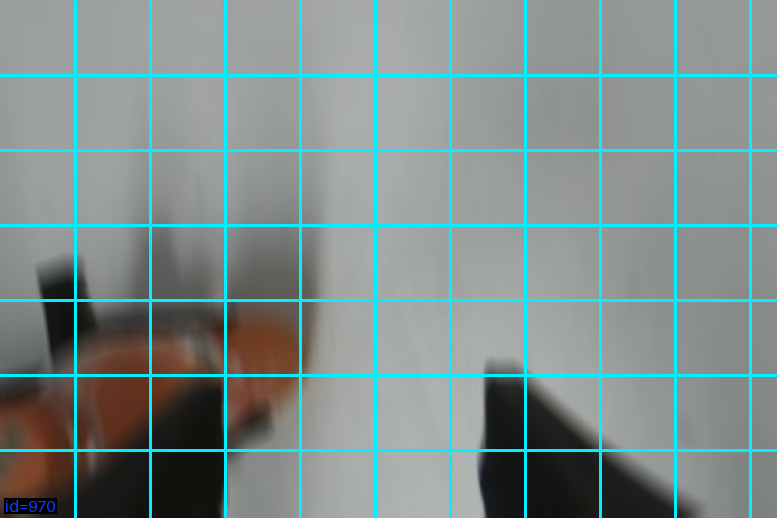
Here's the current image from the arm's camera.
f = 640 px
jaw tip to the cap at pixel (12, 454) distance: 12.2 cm
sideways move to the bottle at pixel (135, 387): Left by 7.7 cm
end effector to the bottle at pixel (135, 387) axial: 10.1 cm
